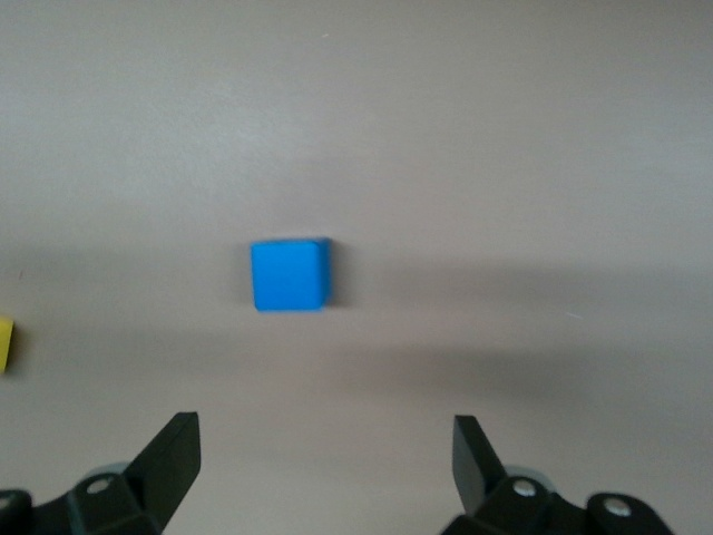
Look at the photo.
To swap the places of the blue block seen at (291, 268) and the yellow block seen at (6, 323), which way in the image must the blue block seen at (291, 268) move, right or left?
left
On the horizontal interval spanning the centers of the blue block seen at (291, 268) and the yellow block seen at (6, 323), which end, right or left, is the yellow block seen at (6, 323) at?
left
